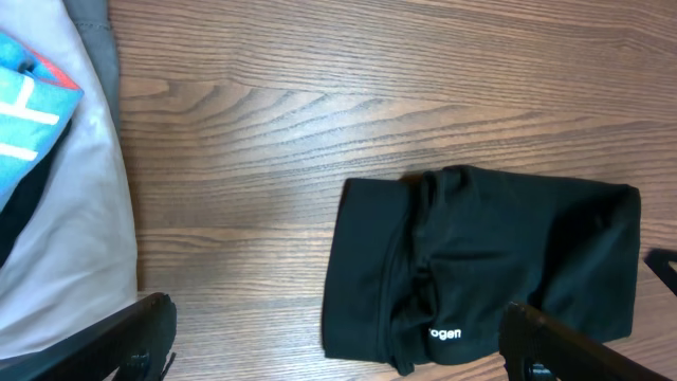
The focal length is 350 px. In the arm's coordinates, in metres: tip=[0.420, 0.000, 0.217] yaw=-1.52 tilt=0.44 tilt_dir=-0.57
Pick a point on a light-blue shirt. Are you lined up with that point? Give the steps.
Light-blue shirt: pixel (26, 95)
Spot straight below the gripper: (273, 202)
Error right in the image ≈ -0.126 m
Error up in the image ≈ 0.071 m
Image right, in the arm's axes = (cos(yaw), sin(yaw)) = (cos(-1.52), sin(-1.52)) = (0.051, -0.999)
Image up, in the arm's axes = (-sin(yaw), cos(yaw)) = (0.999, 0.051)
Move = error right × image right + error up × image up = -0.126 × (0.051, -0.999) + 0.071 × (0.999, 0.051) = (0.065, 0.129) m
Goal = tip + move = (0.420, 0.000) + (0.065, 0.129) = (0.485, 0.129) m
Distance to move = √(0.065² + 0.129²) = 0.144 m
Lined up (within 0.02 m)? 0.144 ≥ 0.02, so no
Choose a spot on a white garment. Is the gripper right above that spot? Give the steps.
White garment: pixel (63, 243)
Spot straight below the gripper: (273, 202)
Error right in the image ≈ -0.140 m
Error up in the image ≈ -0.016 m
Image right, in the arm's axes = (cos(yaw), sin(yaw)) = (cos(-1.52), sin(-1.52)) = (0.051, -0.999)
Image up, in the arm's axes = (-sin(yaw), cos(yaw)) = (0.999, 0.051)
Move = error right × image right + error up × image up = -0.140 × (0.051, -0.999) + (-0.016) × (0.999, 0.051) = (-0.023, 0.139) m
Goal = tip + move = (0.420, 0.000) + (-0.023, 0.139) = (0.397, 0.139) m
Distance to move = √((-0.023)² + 0.139²) = 0.141 m
Lined up (within 0.02 m)? 0.141 ≥ 0.02, so no
